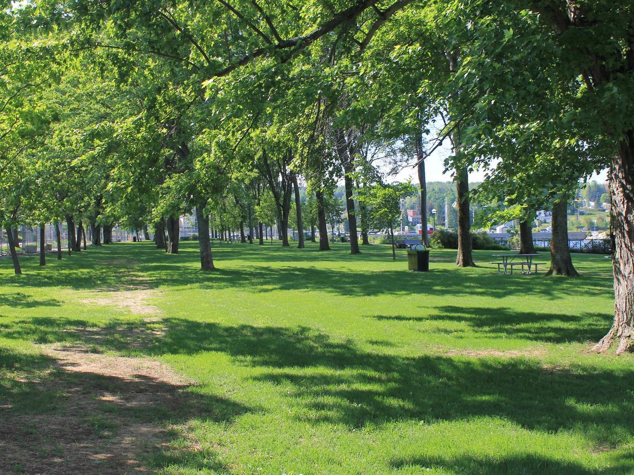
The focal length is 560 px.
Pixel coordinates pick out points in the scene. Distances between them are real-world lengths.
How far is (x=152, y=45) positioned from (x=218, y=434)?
640cm

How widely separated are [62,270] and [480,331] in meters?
20.9

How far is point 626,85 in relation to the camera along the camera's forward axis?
6914 mm

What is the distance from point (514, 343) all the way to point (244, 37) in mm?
7294

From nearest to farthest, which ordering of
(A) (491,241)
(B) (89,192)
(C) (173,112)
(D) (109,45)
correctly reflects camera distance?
1. (C) (173,112)
2. (D) (109,45)
3. (B) (89,192)
4. (A) (491,241)

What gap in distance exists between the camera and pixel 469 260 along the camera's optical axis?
24375mm

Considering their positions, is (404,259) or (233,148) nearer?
(233,148)

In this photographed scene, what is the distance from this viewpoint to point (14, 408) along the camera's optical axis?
5558 mm

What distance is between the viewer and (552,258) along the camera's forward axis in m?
19.9

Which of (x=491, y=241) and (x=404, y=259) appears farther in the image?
(x=491, y=241)

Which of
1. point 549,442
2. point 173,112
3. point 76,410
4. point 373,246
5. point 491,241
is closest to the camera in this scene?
point 549,442

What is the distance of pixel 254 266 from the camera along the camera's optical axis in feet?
88.1

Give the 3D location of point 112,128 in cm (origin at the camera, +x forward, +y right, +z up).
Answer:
(864, -316, 168)

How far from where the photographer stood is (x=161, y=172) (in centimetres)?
888

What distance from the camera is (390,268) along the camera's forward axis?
2433 centimetres

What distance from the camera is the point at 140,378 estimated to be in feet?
23.0

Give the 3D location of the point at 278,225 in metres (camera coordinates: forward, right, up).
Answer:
(75.75, -5.25, 1.62)

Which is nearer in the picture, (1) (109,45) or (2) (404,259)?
(1) (109,45)

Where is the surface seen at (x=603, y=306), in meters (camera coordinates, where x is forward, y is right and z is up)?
(12.78, 6.54, -1.59)

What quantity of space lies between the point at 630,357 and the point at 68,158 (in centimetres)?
1418

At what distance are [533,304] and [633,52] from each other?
7.19m

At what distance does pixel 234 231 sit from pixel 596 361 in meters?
71.8

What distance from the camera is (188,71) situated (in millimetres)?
10086
